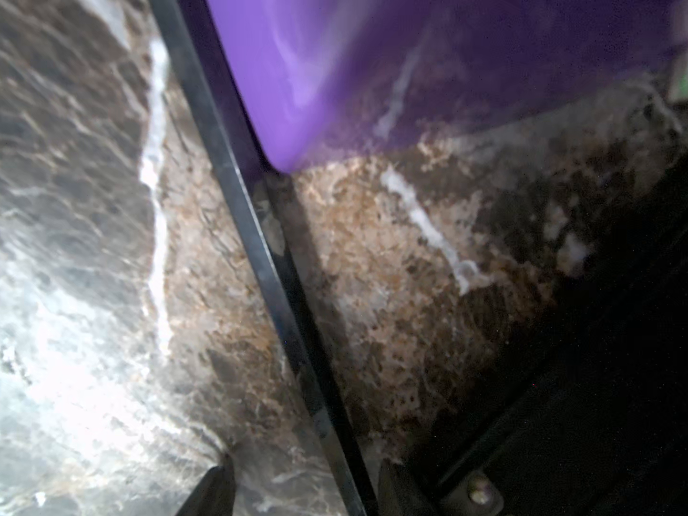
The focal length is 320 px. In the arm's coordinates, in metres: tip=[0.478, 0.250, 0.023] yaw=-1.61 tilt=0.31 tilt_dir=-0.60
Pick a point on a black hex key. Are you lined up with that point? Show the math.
Black hex key: pixel (269, 277)
Where the gripper would land: (301, 460)
Gap right in the picture ≈ -0.010 m
Gap up in the picture ≈ 0.055 m
Picture right, in the arm's axes = (cos(yaw), sin(yaw)) = (cos(-1.61), sin(-1.61)) = (-0.039, -0.999)
Picture up, in the arm's axes = (-sin(yaw), cos(yaw)) = (0.999, -0.039)
Move = gap right × picture right + gap up × picture up = -0.010 × (-0.039, -0.999) + 0.055 × (0.999, -0.039) = (0.055, 0.008) m
New position = tip + move = (0.478, 0.250) + (0.055, 0.008) = (0.533, 0.258) m
Distance to move = √(0.055² + 0.008²) = 0.056 m
Lined up (within 0.02 m)? 0.056 ≥ 0.02, so no
